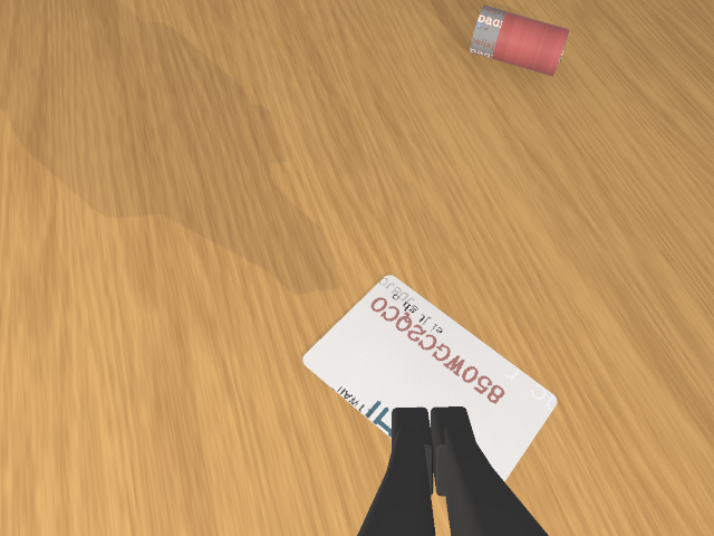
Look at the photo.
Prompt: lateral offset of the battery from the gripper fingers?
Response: Right by 0.060 meters

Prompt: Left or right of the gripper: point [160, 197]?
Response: Left

